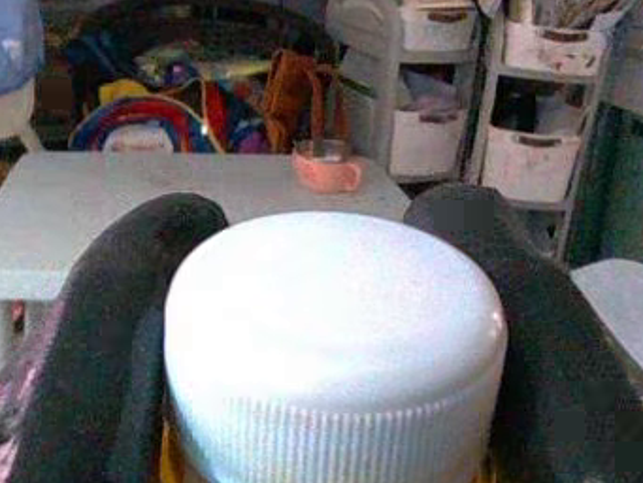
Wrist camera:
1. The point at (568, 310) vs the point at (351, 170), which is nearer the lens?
The point at (568, 310).
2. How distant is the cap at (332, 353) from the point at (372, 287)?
About 1.0 centimeters.
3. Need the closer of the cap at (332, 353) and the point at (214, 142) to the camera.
The cap at (332, 353).
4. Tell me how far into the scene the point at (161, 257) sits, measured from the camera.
About 7.1 centimeters.
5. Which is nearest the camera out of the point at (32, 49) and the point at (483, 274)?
The point at (483, 274).
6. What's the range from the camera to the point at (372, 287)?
About 6.7 centimeters.
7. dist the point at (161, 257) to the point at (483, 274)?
About 3.0 centimeters.
